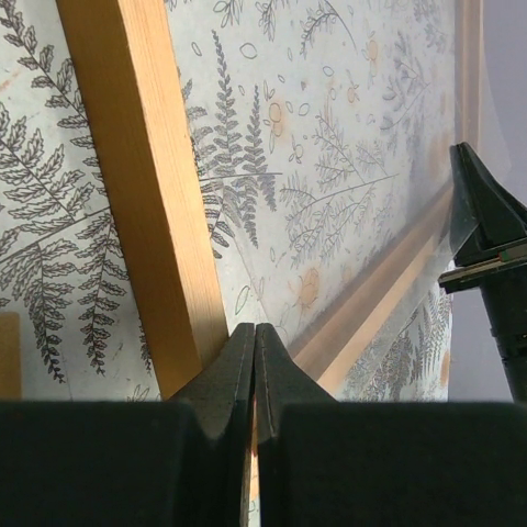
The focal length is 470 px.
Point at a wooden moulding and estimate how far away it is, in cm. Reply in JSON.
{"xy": [115, 30], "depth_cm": 10.7}
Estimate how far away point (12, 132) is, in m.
0.104
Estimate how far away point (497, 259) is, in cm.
32.2
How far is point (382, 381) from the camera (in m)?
0.338
